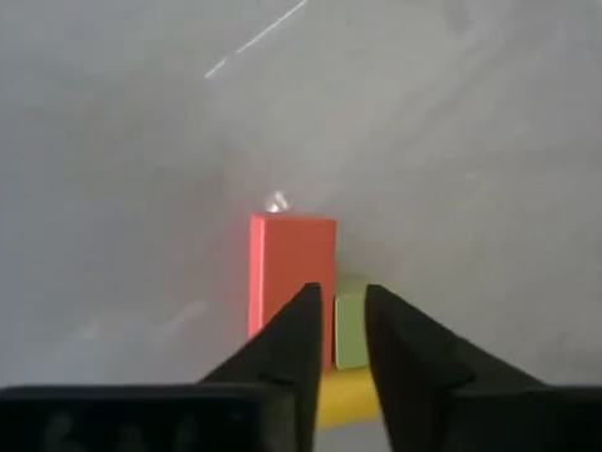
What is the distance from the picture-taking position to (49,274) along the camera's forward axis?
0.520ft

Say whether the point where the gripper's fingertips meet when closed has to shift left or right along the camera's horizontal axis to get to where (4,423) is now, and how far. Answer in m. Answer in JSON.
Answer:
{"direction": "left", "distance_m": 0.038}

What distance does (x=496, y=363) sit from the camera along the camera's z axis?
0.209 ft

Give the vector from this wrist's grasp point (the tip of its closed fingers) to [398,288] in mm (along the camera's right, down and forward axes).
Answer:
(36, 11, 90)

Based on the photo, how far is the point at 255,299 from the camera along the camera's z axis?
158mm

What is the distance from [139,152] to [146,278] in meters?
0.05

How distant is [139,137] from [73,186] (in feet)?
0.10

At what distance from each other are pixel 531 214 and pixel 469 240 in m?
0.04

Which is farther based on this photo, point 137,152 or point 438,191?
point 438,191

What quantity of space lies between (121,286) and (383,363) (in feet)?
0.40

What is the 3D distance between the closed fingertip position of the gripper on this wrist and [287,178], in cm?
8.4

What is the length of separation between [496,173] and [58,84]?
0.20 m

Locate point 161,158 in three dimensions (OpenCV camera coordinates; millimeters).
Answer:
(-57, -27, 166)

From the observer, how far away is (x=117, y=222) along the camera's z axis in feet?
0.54

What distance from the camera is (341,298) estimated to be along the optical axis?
15.9cm

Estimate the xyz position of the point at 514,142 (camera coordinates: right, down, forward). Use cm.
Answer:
(11.3, -4.4, 21.1)

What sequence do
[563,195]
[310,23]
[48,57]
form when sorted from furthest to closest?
[563,195]
[310,23]
[48,57]

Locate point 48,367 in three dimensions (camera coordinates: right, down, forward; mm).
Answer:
(-100, 56, 161)

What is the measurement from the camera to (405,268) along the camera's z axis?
0.20m

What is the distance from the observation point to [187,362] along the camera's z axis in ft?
0.57

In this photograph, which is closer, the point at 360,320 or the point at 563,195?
the point at 360,320

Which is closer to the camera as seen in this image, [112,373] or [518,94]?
[112,373]

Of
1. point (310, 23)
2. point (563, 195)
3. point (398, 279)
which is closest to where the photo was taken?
point (310, 23)

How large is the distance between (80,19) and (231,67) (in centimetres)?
5.8

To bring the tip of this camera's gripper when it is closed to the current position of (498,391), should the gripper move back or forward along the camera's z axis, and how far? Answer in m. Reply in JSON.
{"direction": "back", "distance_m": 0.061}

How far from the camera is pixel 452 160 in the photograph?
20.2 cm

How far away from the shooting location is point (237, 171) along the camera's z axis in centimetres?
17.4
